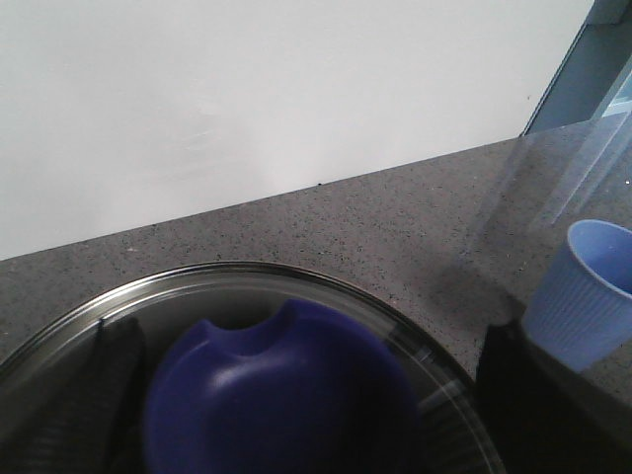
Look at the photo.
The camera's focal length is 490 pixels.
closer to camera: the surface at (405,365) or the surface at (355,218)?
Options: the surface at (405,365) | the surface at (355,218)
the surface at (405,365)
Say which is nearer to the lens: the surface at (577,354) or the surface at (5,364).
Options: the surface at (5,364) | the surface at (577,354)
the surface at (5,364)
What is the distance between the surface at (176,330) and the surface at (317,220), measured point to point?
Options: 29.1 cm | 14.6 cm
29.1 cm
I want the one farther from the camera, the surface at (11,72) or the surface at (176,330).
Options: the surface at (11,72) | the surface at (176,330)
the surface at (11,72)
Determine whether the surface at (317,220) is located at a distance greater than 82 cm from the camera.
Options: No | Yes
No
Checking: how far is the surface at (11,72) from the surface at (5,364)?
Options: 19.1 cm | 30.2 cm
19.1 cm
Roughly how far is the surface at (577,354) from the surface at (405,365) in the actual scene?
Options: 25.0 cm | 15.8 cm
25.0 cm
